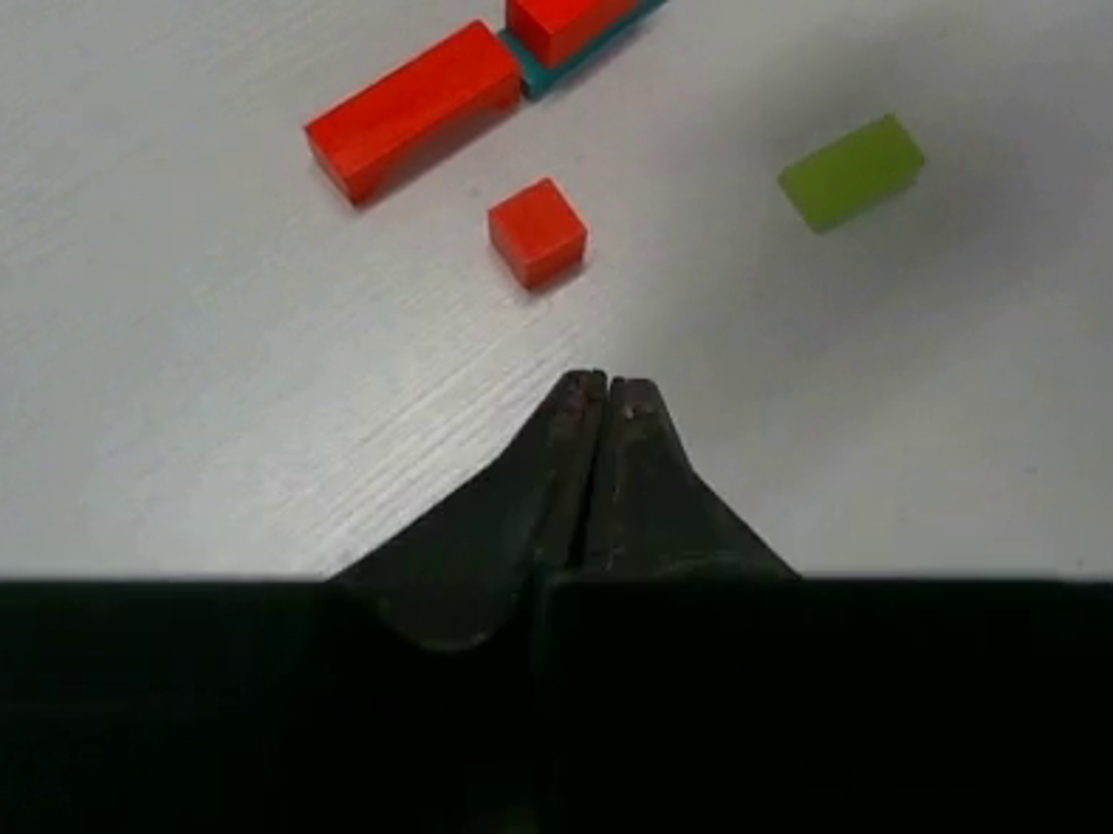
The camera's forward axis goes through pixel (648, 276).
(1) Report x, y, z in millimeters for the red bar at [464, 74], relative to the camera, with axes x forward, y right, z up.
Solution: [394, -65, 71]
